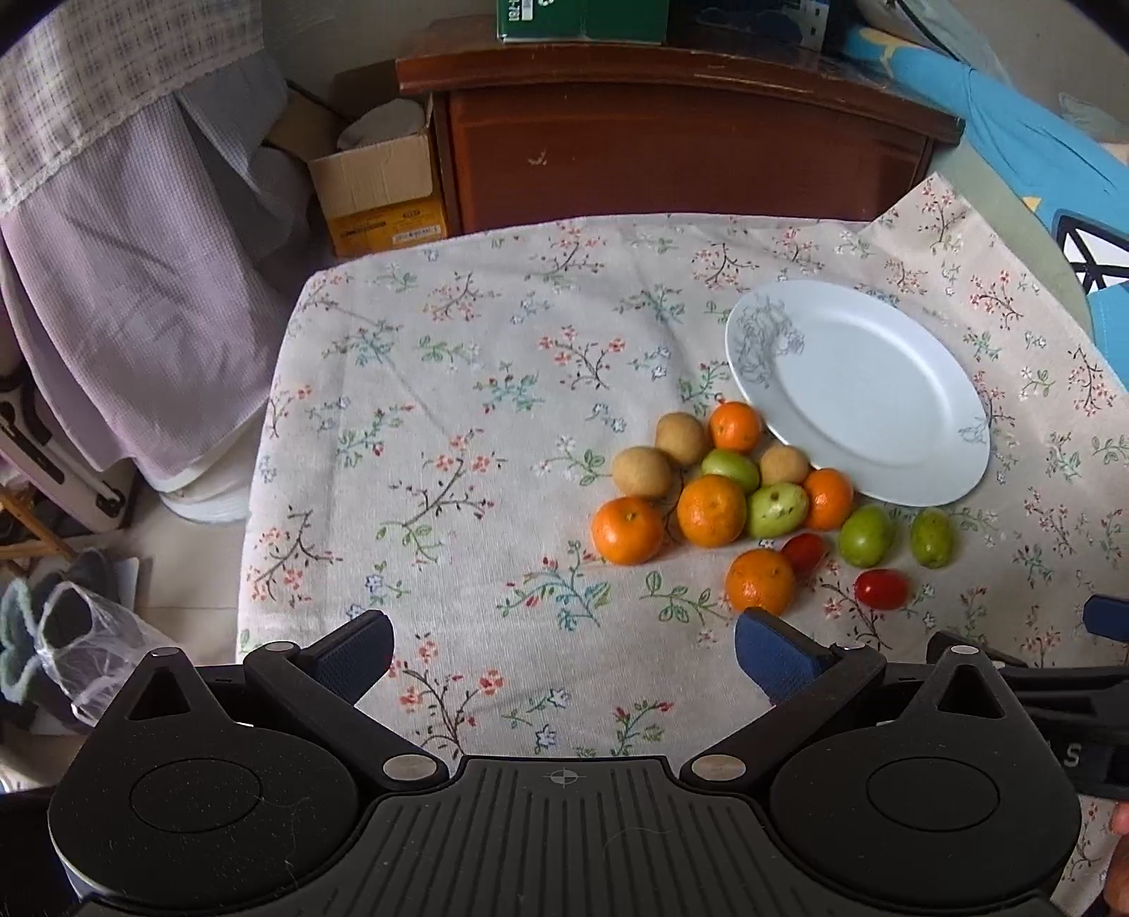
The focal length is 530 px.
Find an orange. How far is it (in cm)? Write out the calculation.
Position in the image: (711, 504)
Opposite edges: (711, 475), (711, 547)
Size in pixels = 547 - 475 = 72 px
True size: about 3.4 cm
Depth = focal length * true size / size in pixels = 530 * 3.4 / 72 = 25.0 cm
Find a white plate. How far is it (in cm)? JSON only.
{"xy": [844, 377], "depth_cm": 31.9}
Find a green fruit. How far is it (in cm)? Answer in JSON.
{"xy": [868, 530], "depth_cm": 23.2}
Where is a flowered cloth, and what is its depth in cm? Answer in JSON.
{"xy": [460, 389], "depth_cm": 31.3}
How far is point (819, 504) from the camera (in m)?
0.239
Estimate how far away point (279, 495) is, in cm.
26.5
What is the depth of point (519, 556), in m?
0.253
